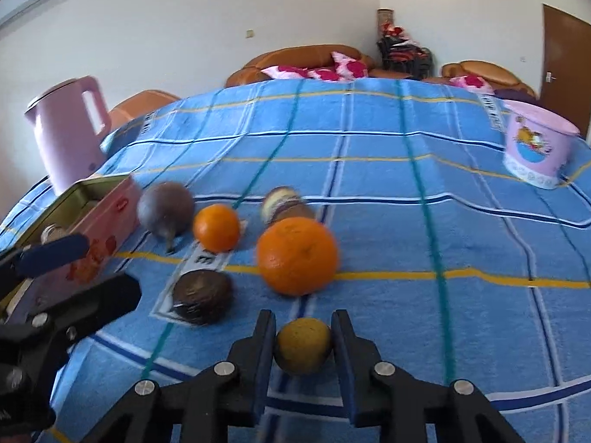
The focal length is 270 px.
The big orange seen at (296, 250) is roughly 4.5 cm across.
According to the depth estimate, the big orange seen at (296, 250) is 13.5 cm from the camera.
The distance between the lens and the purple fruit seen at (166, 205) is 18.3 cm.
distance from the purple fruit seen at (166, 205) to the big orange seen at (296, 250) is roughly 11.6 cm
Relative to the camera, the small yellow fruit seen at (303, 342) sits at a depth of 10.4 cm.
